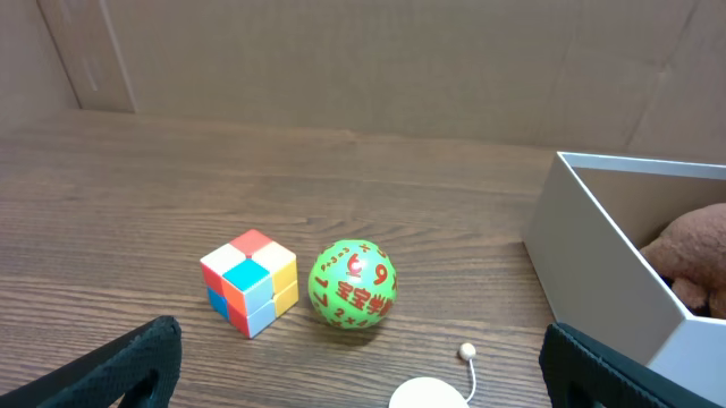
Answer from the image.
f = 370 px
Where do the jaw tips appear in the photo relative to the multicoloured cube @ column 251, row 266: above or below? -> below
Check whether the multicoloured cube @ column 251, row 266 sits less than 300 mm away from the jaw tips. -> yes
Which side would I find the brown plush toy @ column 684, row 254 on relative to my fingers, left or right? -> right
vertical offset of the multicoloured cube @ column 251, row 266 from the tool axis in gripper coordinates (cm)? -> down: 8.2
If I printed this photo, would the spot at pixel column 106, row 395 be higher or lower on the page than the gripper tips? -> lower
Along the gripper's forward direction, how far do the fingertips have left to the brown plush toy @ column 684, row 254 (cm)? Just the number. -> 18.5
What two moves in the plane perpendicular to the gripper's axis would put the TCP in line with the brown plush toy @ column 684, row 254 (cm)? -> right: 26.7; down: 9.8
